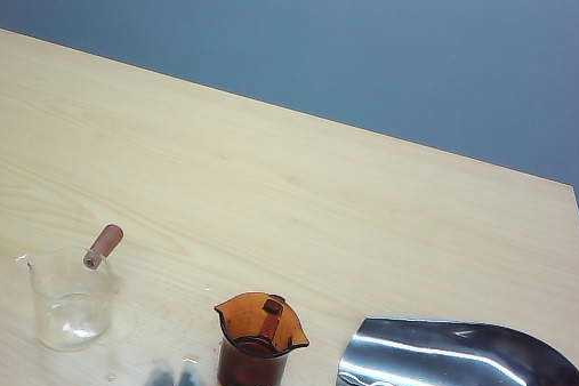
**If the wrist turned the camera toward the cup, would it be turning left or right?**
Left

**In an upside-down mirrored copy of this picture, flipped only top to bottom, which half holds the cup: left or right?**
Left

